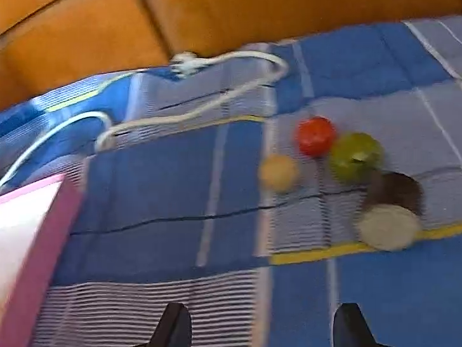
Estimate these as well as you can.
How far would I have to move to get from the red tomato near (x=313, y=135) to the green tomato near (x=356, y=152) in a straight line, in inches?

Approx. 1.8 inches

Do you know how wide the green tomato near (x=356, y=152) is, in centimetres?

Approx. 3.3 centimetres

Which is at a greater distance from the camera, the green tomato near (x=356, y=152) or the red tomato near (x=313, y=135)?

The red tomato

